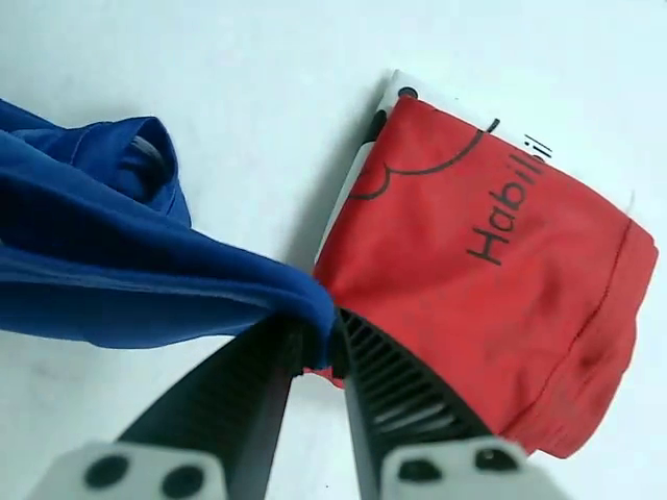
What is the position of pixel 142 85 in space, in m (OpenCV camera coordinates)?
(-0.097, -0.079, 0.228)

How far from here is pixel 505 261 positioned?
0.22 m

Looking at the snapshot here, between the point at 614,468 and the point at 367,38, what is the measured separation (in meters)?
0.29

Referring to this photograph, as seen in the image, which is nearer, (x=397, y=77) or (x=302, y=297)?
(x=302, y=297)

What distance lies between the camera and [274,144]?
0.24 meters

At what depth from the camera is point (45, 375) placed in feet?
0.66

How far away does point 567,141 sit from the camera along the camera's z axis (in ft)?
0.97

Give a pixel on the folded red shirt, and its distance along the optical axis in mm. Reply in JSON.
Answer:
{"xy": [491, 260], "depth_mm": 218}

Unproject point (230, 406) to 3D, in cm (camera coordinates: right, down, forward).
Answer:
(-2.2, 3.1, 9.2)

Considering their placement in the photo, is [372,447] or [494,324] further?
[494,324]

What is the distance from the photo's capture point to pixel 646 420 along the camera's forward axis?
29.1 cm

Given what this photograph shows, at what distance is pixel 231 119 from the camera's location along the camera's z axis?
0.24 metres

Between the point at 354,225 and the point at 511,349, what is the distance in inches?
3.69

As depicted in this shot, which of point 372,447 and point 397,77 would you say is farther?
point 397,77

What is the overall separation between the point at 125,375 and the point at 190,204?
0.08 m

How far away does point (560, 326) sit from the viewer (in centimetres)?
22.5

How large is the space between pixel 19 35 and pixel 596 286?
29.6cm

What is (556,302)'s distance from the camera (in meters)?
0.23
